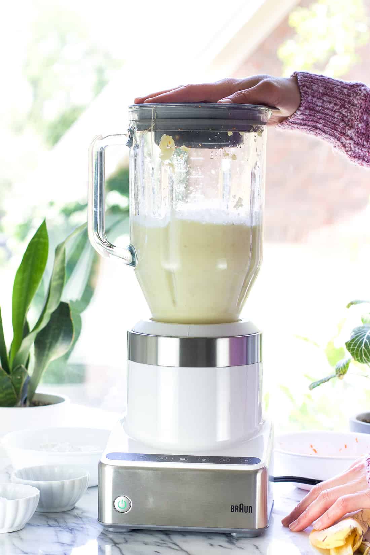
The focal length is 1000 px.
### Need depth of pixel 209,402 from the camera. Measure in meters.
approx. 0.99 metres

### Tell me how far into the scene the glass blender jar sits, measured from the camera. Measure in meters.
approx. 1.01 metres

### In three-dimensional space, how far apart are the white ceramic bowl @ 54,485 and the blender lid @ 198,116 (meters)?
approx. 0.41 metres

